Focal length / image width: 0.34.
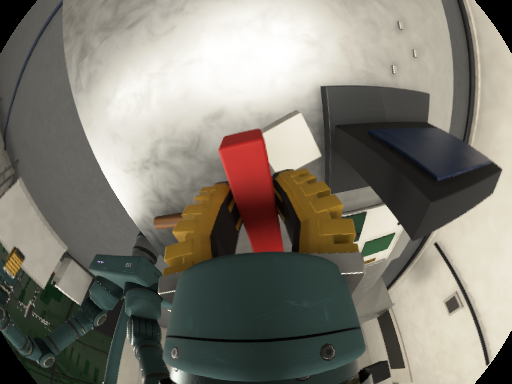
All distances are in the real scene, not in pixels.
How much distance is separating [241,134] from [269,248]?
3.36 inches

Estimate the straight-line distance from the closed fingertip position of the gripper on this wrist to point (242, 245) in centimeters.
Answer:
40.1

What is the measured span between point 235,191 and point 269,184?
19 millimetres

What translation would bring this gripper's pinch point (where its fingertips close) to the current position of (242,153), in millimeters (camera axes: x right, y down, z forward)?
(-8, -27, -32)

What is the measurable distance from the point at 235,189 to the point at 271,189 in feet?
0.07

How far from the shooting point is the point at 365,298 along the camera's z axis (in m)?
1.99

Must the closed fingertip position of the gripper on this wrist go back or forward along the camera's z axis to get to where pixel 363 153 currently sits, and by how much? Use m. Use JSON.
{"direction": "forward", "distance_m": 0.078}

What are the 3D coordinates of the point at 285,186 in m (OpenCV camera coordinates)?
(0.017, -0.003, 0.100)

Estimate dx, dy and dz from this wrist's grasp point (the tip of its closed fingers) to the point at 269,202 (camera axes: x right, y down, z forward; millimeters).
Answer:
(7, -2, -14)

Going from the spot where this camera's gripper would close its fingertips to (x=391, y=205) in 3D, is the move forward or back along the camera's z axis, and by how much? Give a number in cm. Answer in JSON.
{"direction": "forward", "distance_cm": 3.3}

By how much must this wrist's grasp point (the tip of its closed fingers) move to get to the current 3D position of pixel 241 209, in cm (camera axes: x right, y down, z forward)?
(-1.0, 0.3, -1.2)

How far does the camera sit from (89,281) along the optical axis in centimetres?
288.8

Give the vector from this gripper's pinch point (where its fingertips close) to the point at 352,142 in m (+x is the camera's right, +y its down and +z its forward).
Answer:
(0.139, -0.079, 0.103)

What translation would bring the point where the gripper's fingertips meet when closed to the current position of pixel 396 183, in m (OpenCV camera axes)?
(0.142, -0.016, 0.020)

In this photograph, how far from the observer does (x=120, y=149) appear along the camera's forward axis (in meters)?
0.31

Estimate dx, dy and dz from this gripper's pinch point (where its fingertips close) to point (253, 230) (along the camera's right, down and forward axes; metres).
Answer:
(-0.003, 0.018, -0.001)

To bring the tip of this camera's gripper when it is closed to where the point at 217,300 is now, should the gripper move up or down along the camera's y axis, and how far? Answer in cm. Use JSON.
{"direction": "down", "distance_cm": 1.8}

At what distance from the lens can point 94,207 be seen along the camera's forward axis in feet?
4.94

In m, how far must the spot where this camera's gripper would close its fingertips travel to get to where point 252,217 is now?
0.01

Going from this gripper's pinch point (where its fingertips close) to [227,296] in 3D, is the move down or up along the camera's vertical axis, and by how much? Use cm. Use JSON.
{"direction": "down", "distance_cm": 1.6}
